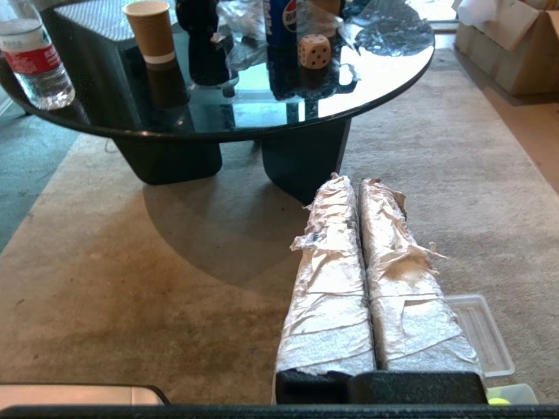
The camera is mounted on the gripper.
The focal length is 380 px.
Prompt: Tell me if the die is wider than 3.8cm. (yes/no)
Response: Yes.

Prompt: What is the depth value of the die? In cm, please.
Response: 70.8cm.

